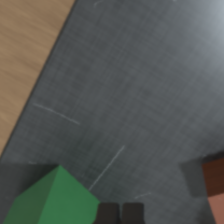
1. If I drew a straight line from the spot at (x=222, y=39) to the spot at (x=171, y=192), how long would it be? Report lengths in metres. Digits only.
0.115
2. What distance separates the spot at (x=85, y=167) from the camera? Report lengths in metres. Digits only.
0.281
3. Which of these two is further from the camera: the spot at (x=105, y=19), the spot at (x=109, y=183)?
spot at (x=109, y=183)
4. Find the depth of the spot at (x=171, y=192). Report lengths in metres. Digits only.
0.284
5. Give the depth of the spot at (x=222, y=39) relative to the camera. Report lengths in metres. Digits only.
0.235
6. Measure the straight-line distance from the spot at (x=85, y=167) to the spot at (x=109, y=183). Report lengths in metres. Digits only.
0.021
